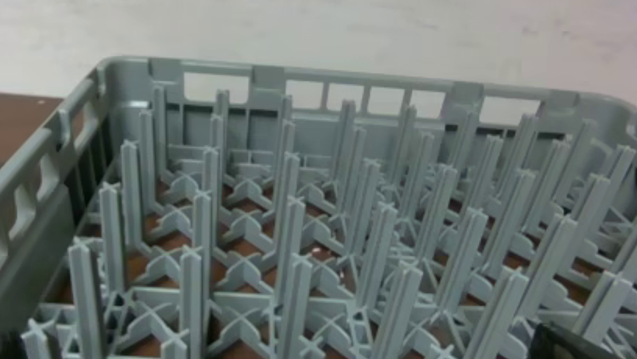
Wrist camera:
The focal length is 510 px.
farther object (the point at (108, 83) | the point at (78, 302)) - The point at (108, 83)
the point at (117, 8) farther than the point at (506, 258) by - 114 millimetres
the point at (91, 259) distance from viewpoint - 235 millimetres
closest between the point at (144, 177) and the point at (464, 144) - The point at (144, 177)
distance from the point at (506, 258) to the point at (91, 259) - 320 millimetres
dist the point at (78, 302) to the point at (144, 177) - 167 millimetres
